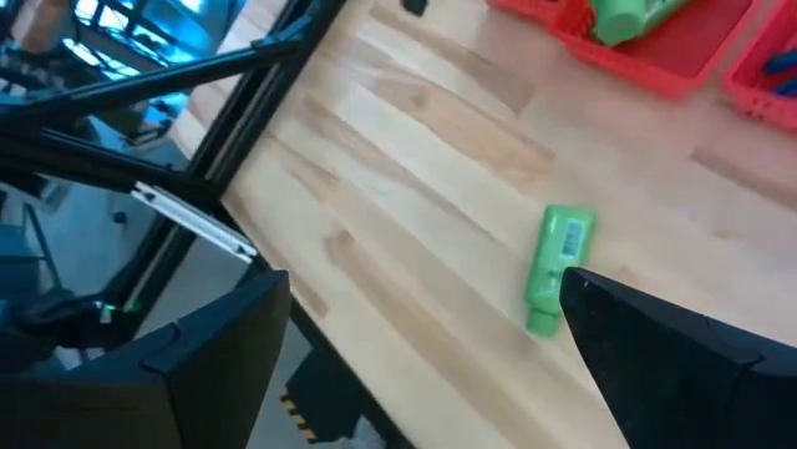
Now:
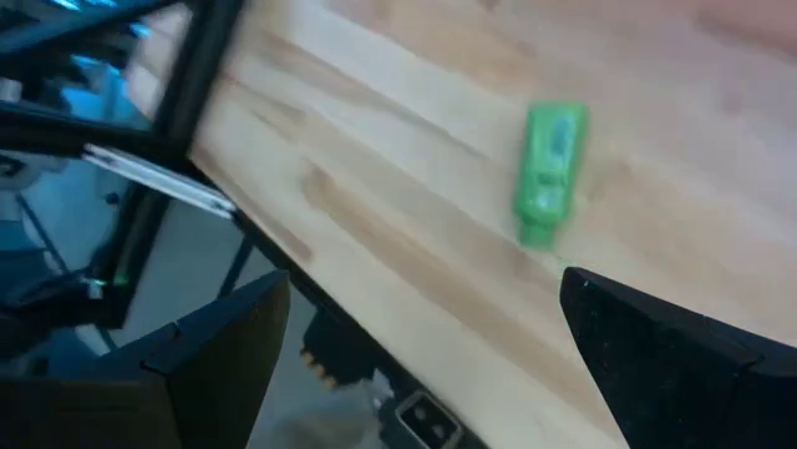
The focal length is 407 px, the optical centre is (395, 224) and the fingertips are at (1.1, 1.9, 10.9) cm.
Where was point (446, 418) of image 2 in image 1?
out of view
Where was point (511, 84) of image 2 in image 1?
[531, 182]
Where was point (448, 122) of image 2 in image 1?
[470, 207]
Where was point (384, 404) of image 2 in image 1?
out of view
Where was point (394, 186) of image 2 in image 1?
[413, 257]
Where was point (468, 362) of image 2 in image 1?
[465, 435]
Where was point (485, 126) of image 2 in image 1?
[504, 216]
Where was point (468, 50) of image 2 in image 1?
[495, 146]
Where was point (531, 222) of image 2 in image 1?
[538, 309]
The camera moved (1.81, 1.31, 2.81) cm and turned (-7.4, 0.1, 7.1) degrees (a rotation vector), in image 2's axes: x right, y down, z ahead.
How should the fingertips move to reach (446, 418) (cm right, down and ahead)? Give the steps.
In image 1: out of view, so can't triangulate
Depth by eye: about 31.0 cm
Right of the camera = (x - centre x) * depth / focal length = (446 - 395) * 31.0 / 407 = 3.9 cm
Down from the camera = (y - centre y) * depth / focal length = (418 - 224) * 31.0 / 407 = 14.8 cm
Offset = (right, down, depth) - fingertips = (3.9, 14.8, 31.0) - (1.1, 1.9, 10.9) = (2.8, 12.9, 20.1) cm
Would the fingertips close on that exact spot? no
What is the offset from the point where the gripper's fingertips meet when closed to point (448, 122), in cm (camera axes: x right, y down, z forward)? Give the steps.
In image 1: (470, 207)
Lens distortion: small
Corrected for the turn = (470, 207) rotated by (7.4, -0.1, -7.1) degrees = (464, 145)
Parallax in y = 145 - 122 = 23 px
Pixels from centre = 145 - 224 = -79 px
Depth = (focal length * move down - pixels from centre * move ahead) / parallax = (407 * 1.31 - (-79) * 2.81) / 23 = (533.17 - (-221.99)) / 23 = 755.16 / 23 = 32.8 cm
Right of the camera = (x - centre x) * depth / focal length = (448 - 395) * 32.8 / 407 = 4.3 cm
Down from the camera = (y - centre y) * depth / focal length = (122 - 224) * 32.8 / 407 = -8.2 cm
Offset = (right, down, depth) - fingertips = (4.3, -8.2, 32.8) - (1.1, 1.9, 10.9) = (3.2, -10.1, 21.9) cm
Would the fingertips close on that exact spot? no
